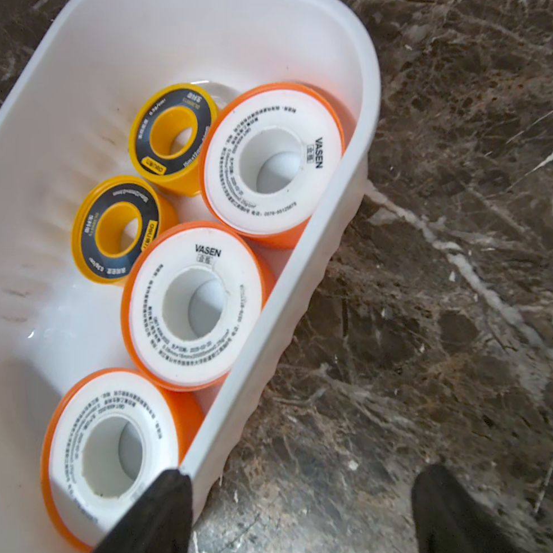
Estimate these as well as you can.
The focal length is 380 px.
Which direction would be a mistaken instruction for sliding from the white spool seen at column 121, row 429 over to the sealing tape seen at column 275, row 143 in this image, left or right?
left

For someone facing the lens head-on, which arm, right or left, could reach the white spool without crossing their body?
right

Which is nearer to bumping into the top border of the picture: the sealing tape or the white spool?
the sealing tape

